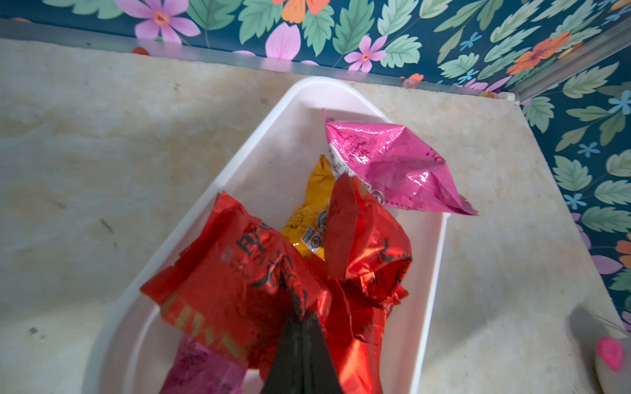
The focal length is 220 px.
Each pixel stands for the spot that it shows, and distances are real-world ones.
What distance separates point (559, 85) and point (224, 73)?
695 mm

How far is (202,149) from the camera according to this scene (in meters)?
0.19

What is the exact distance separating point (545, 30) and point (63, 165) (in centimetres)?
63.8

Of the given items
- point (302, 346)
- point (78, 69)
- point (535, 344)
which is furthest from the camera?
point (535, 344)

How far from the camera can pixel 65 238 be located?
0.14 meters

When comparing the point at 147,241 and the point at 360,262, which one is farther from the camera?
the point at 147,241

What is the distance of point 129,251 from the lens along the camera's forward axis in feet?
0.50

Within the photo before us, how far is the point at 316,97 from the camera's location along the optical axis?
17.6 centimetres

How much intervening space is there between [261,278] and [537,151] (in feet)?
2.18

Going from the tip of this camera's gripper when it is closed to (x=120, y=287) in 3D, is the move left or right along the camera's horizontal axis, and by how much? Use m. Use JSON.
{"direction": "left", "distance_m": 0.122}

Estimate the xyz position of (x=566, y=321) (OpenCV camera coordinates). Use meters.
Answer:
(0.404, 0.179, 0.341)

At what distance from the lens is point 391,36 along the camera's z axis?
28.7cm

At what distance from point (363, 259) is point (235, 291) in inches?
2.40

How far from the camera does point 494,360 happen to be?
258 mm

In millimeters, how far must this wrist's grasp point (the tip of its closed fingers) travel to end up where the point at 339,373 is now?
26

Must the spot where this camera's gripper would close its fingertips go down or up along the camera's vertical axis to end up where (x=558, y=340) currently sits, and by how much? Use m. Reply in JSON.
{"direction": "down", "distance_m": 0.144}

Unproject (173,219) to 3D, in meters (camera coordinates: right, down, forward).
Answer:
(-0.101, 0.015, 0.166)

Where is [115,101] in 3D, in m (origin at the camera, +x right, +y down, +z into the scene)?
(-0.151, -0.071, 0.174)

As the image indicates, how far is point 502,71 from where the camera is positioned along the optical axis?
0.43 metres

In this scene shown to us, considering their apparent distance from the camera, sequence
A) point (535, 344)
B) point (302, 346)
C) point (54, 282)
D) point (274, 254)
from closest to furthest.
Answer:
point (302, 346) < point (274, 254) < point (54, 282) < point (535, 344)

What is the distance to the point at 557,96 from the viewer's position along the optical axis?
1.598 feet

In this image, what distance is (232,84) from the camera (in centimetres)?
22.2

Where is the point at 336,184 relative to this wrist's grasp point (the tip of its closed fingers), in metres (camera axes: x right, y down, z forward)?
(0.020, -0.059, 0.052)

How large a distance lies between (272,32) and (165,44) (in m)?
0.11

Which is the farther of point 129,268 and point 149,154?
point 149,154

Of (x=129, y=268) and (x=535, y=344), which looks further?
(x=535, y=344)

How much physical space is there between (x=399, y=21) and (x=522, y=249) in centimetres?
36.8
